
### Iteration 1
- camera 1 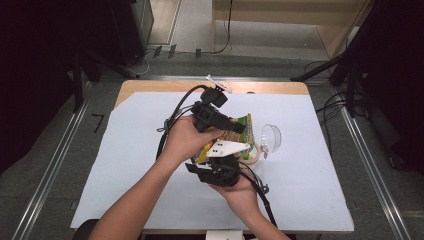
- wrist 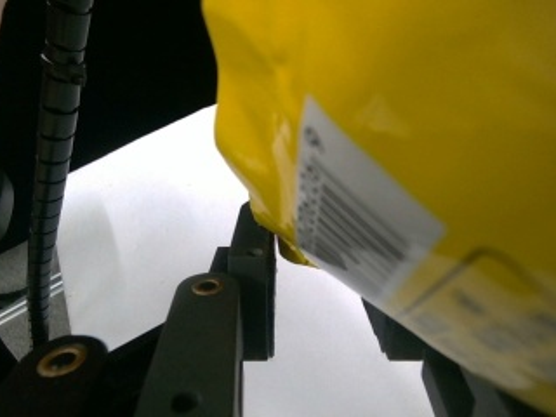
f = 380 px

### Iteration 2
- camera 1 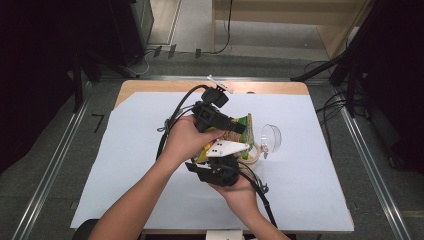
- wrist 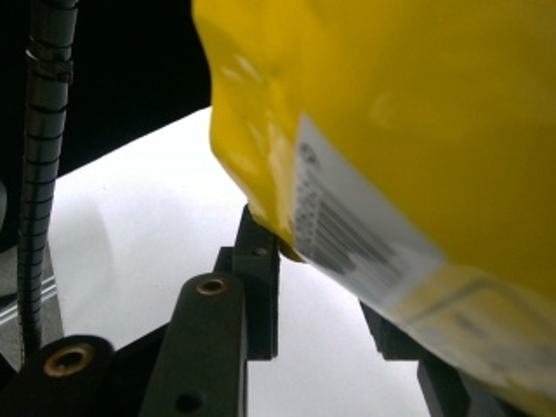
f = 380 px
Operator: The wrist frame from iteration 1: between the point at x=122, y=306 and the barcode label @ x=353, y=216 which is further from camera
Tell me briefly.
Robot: The point at x=122, y=306 is further.
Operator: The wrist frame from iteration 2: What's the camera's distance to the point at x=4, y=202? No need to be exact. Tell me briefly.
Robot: Around 25 centimetres.
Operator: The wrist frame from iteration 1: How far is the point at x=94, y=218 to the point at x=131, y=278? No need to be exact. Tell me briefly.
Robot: 9 centimetres
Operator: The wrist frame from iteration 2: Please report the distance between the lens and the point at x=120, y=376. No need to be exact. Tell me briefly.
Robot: About 6 centimetres.
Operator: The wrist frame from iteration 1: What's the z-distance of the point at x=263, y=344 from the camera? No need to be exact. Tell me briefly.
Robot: Looks like 8 centimetres.
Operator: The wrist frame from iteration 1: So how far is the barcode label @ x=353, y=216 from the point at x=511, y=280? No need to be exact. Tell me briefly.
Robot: Roughly 2 centimetres.
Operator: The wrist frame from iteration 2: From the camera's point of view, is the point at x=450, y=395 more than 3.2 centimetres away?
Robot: Yes.
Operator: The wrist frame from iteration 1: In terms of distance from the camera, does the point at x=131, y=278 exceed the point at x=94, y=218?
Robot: No.
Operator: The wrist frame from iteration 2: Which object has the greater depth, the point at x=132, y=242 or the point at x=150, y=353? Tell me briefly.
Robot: My answer is the point at x=132, y=242.
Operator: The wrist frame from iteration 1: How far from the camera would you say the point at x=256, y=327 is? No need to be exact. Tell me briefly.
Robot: Roughly 8 centimetres.
